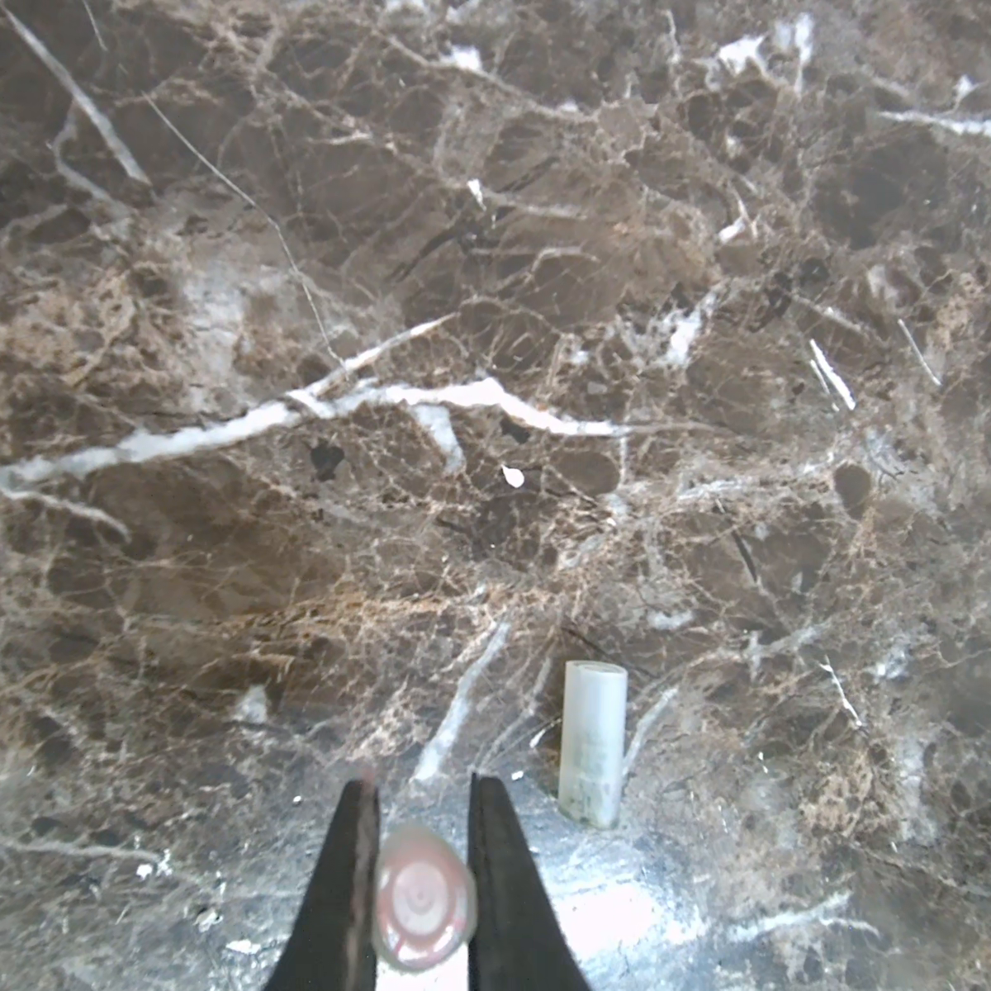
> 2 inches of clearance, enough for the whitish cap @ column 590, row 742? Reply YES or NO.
YES
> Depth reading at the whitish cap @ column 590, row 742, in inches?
Roughly 5.5 inches.
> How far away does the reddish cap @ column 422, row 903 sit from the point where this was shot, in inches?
That's 2.6 inches.
